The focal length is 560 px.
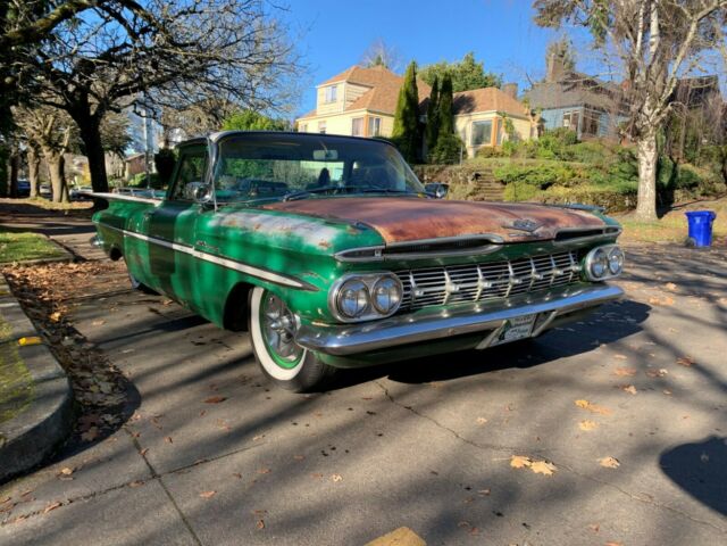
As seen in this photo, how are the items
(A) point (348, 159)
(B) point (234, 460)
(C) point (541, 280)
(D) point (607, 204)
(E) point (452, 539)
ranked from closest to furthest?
1. (E) point (452, 539)
2. (B) point (234, 460)
3. (C) point (541, 280)
4. (A) point (348, 159)
5. (D) point (607, 204)

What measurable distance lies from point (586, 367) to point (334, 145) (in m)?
2.66

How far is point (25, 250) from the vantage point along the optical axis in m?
9.22

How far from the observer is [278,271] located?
315 cm

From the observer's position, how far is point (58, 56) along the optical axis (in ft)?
35.6

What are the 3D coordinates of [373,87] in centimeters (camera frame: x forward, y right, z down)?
(4000, 69, -1328)

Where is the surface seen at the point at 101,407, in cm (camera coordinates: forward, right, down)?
(342, -160, 82)

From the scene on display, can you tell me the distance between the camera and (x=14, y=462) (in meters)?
2.65

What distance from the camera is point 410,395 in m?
3.66

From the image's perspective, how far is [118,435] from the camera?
3082 millimetres

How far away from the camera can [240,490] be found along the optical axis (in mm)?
2557

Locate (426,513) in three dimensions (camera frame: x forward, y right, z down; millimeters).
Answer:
(2385, 269, 1024)

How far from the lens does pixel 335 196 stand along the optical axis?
13.8 ft

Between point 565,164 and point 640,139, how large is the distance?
5176 mm

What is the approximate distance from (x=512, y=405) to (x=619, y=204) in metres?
21.5

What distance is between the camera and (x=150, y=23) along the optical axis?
1123 cm

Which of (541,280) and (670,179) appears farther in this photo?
(670,179)

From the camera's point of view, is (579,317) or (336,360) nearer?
(336,360)

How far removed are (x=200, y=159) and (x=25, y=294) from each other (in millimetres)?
3315

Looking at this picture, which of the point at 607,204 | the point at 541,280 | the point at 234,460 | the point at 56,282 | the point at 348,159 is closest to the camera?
the point at 234,460

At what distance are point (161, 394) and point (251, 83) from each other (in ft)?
37.4

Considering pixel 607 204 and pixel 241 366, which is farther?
pixel 607 204

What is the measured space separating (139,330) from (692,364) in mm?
4662
